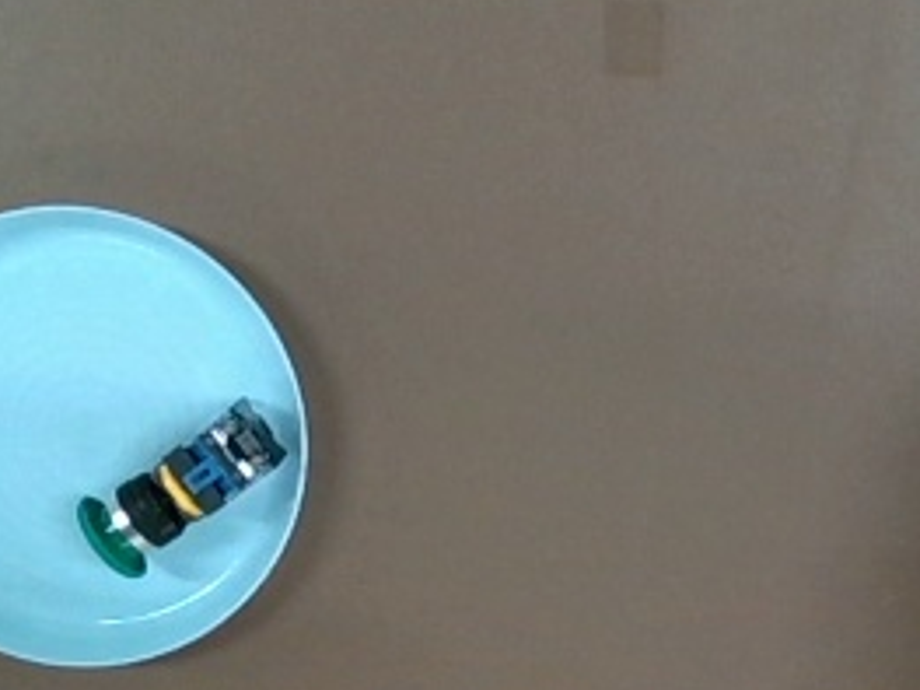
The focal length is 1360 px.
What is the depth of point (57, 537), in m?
0.56
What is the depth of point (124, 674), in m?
0.57
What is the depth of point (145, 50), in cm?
53.0
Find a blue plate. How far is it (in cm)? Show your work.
Pixel: (50, 348)
Opposite edges: (73, 208), (73, 663)
Apparent size = 663 - 208 = 455 px
True size: about 18.4 cm
Distance from the camera = focal length * true size / apparent size = 1360 * 18.4 / 455 = 55.0 cm
